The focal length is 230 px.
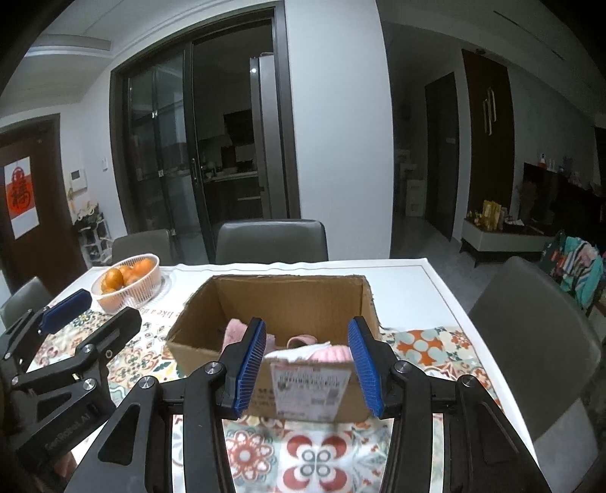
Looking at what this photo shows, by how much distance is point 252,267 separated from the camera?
67.2 centimetres

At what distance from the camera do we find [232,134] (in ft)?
10.299

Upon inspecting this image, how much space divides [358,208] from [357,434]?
4.305 feet

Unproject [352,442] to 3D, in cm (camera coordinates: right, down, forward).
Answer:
(5.9, 23.2, 23.0)

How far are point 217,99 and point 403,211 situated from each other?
340.9 cm

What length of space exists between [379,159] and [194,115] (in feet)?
4.245

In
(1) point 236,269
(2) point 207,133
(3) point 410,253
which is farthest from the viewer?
(2) point 207,133

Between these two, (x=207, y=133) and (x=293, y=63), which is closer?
(x=293, y=63)

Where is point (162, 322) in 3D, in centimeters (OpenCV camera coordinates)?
(-34.1, 14.6, 46.3)

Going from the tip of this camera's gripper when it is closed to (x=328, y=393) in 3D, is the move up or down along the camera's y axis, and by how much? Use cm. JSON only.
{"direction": "down", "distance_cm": 10.0}

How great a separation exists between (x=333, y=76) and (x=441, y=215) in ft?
7.868

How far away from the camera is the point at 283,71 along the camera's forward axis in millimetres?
1050

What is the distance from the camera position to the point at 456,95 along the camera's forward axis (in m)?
1.676

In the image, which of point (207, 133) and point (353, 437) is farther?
point (207, 133)

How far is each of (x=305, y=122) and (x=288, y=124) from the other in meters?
0.106

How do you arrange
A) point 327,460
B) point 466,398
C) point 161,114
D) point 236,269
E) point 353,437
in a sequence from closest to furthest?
point 466,398 → point 327,460 → point 353,437 → point 236,269 → point 161,114

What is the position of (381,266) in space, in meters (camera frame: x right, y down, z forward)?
(0.207, 0.015, 0.626)

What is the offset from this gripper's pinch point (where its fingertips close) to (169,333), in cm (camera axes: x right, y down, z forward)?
(-15.8, 4.6, 9.6)

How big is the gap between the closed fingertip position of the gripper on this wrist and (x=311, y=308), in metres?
0.212

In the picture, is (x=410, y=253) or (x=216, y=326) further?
(x=410, y=253)

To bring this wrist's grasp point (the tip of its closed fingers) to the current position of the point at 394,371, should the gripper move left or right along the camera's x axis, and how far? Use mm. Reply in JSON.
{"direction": "right", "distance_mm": 31}

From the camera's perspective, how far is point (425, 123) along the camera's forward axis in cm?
267.4

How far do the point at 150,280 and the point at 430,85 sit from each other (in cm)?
363.1

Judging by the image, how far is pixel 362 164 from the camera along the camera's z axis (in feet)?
4.182

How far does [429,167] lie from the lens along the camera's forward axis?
9.389ft

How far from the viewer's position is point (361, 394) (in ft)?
0.694

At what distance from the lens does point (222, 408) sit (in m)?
0.064
